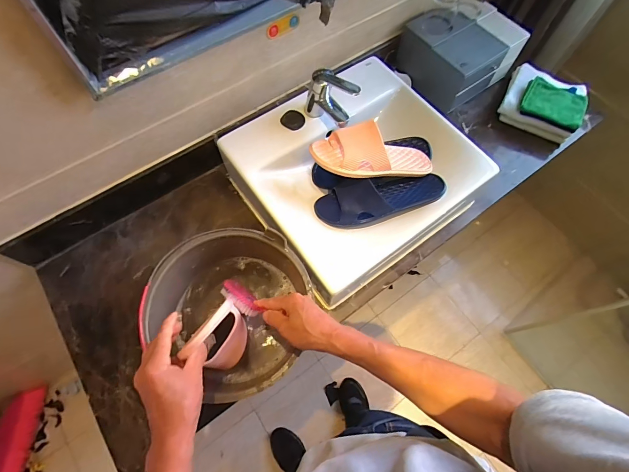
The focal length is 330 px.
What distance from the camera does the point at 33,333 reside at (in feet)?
4.07

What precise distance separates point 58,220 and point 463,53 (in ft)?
3.25

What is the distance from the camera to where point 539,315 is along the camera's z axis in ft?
4.53

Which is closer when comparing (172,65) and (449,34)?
(172,65)

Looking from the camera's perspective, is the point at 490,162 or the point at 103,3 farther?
the point at 490,162

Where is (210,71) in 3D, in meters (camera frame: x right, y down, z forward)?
(-0.206, -0.327, 0.663)

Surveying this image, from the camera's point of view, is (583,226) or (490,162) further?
(583,226)

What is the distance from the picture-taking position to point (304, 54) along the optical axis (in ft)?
2.41

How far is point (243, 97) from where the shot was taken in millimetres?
747

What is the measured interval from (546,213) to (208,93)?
1.43 metres

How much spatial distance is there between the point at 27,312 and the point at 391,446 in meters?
1.40

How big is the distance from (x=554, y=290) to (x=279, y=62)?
52.39 inches

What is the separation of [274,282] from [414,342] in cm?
93.9

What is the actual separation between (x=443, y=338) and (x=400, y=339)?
0.566ft

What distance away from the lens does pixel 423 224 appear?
2.319 ft

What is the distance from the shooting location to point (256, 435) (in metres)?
1.26

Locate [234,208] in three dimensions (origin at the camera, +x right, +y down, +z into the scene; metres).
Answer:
(-0.197, -0.067, 0.818)

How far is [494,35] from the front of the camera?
0.79m

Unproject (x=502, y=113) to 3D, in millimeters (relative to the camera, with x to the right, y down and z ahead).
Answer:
(468, -307, 831)

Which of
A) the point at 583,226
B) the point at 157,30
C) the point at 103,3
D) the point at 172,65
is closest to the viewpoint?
the point at 103,3

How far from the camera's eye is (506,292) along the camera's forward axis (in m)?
1.47

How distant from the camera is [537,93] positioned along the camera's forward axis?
0.78 metres

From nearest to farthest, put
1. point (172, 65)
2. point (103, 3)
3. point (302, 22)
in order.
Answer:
1. point (103, 3)
2. point (172, 65)
3. point (302, 22)
